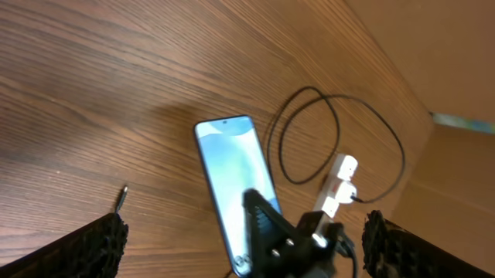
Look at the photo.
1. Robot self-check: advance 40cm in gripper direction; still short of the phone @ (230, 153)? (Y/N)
N
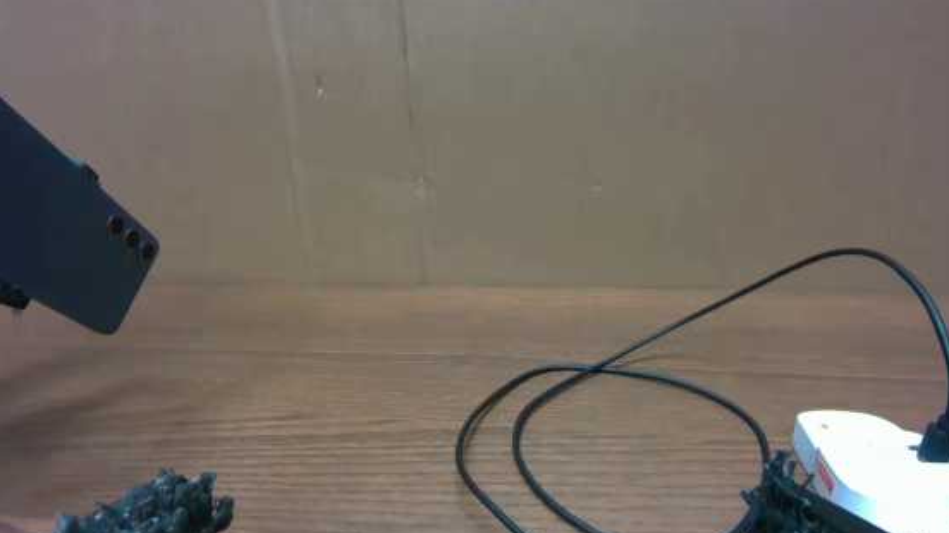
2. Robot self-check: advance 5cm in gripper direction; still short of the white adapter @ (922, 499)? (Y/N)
Y
